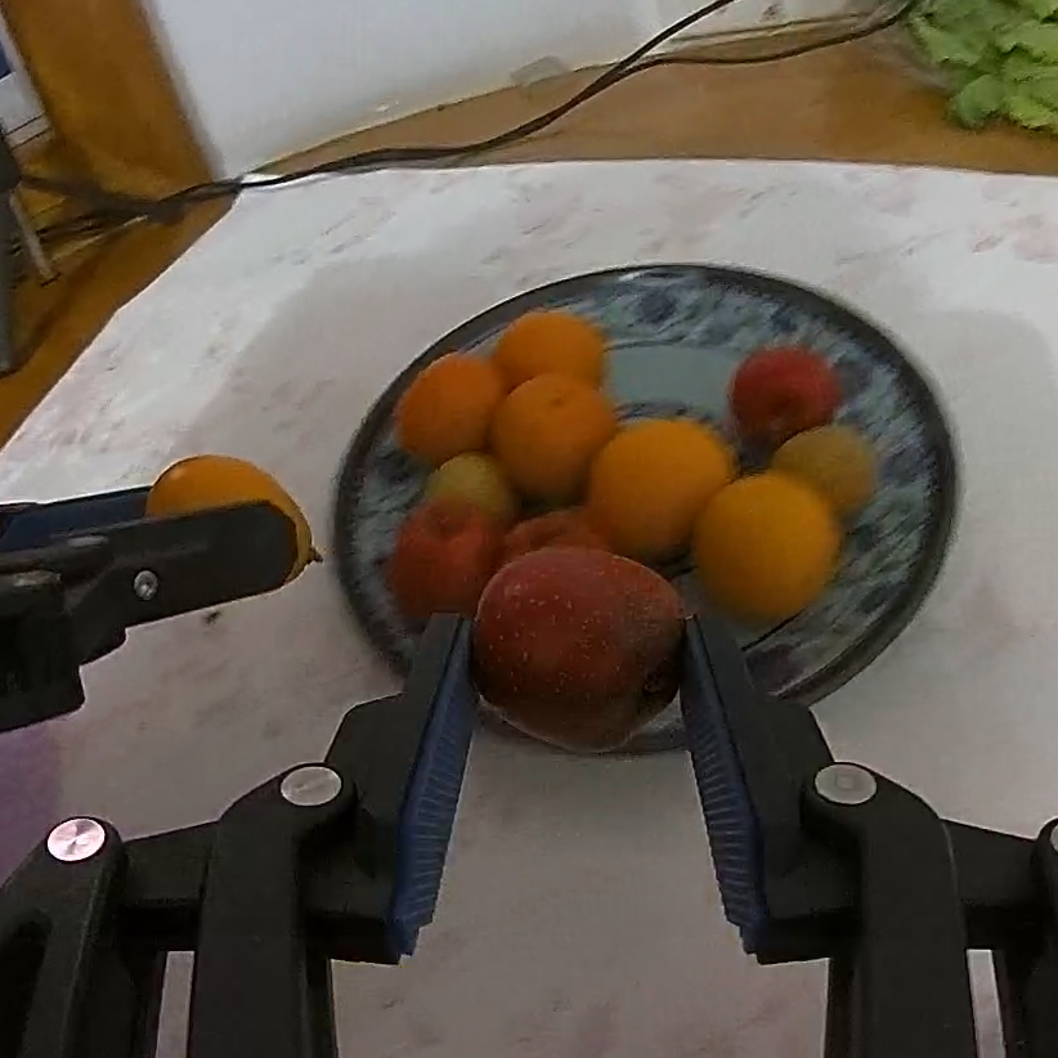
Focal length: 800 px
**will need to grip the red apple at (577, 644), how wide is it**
Roughly 2.9 cm

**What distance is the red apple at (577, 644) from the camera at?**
Roughly 10.6 cm

